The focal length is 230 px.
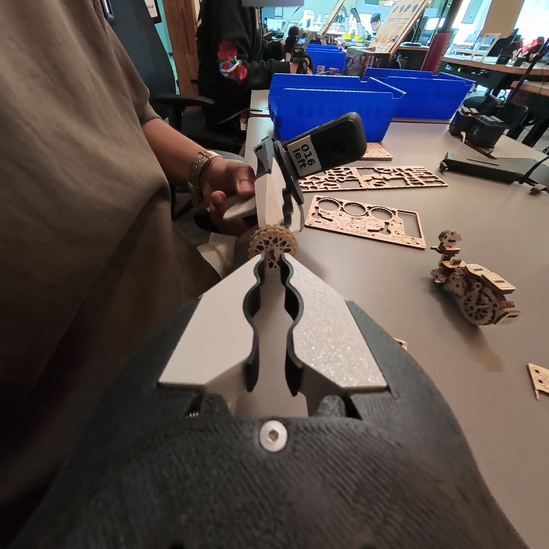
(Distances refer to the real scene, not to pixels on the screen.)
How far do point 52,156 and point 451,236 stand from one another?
33.7cm

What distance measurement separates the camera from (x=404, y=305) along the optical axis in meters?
0.248

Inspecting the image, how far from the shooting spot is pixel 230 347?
0.074 meters

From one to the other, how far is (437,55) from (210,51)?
892 mm

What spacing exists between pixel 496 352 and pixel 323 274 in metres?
0.175

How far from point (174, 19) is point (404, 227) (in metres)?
1.880

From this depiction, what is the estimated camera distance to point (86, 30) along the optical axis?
0.189 m

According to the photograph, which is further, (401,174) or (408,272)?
(401,174)

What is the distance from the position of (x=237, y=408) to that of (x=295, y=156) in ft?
0.860

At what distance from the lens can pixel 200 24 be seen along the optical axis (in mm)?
970

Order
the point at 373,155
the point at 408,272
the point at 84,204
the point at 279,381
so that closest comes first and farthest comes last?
the point at 84,204 → the point at 279,381 → the point at 408,272 → the point at 373,155

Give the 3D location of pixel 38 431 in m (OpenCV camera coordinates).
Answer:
(-0.133, 0.089, 0.131)

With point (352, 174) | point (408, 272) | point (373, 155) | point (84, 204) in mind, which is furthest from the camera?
point (373, 155)

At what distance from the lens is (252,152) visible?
52.2 cm

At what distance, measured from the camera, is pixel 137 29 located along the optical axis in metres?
1.013

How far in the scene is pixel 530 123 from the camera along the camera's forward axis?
1756 mm

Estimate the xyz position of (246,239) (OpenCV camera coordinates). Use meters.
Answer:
(-0.029, -0.036, 0.241)

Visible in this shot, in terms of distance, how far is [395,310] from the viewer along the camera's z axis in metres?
0.243

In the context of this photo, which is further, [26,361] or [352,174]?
[352,174]

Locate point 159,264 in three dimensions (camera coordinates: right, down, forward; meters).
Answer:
(-0.104, -0.009, 0.210)

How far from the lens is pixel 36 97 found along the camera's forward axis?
0.424 ft

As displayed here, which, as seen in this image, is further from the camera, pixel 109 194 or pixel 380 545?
pixel 109 194
